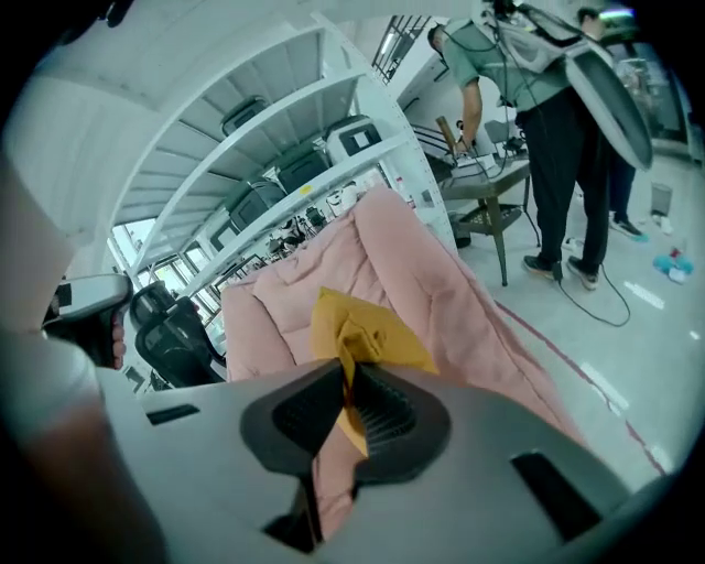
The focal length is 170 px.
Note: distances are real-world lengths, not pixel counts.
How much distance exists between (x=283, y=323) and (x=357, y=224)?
1.188 feet

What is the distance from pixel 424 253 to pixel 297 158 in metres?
0.849

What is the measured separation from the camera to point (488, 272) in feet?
3.337

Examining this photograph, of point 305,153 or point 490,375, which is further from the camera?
point 305,153

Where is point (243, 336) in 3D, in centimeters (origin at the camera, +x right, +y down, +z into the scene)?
(-31.2, 16.6, 41.4)

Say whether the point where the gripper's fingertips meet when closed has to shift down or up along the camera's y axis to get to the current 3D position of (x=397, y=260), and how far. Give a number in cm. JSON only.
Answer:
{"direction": "up", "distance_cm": 9.3}

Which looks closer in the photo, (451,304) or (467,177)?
(451,304)

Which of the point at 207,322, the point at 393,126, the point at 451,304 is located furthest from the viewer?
the point at 207,322

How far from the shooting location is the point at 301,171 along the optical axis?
776 mm

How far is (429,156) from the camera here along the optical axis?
3.684 metres

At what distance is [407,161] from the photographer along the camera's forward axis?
3.367ft

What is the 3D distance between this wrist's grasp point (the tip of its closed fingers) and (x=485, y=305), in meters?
0.251

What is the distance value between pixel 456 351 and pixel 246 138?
112.5 cm

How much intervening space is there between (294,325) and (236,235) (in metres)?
0.834

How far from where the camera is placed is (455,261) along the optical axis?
279 mm

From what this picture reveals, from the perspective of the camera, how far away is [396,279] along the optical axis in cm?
37.1

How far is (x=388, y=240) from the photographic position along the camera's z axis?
37.7 centimetres

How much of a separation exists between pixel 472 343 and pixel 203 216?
5.672 ft

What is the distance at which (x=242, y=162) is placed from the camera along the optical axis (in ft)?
2.590

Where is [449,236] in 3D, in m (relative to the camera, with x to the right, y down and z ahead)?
(0.577, -0.252, 0.889)

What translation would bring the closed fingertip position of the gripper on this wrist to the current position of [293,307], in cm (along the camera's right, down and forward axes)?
(-16.4, 3.2, 35.5)

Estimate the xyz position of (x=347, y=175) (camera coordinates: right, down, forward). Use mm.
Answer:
(-28, -551, 806)

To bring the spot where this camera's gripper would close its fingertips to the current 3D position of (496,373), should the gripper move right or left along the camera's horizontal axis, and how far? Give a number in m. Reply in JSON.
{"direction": "right", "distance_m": 0.211}

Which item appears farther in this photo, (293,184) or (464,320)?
(293,184)

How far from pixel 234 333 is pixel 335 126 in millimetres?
1067

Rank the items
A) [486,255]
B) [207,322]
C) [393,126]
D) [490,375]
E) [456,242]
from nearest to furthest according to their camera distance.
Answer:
[490,375] < [393,126] < [486,255] < [456,242] < [207,322]

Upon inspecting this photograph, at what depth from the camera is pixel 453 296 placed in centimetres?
26.5
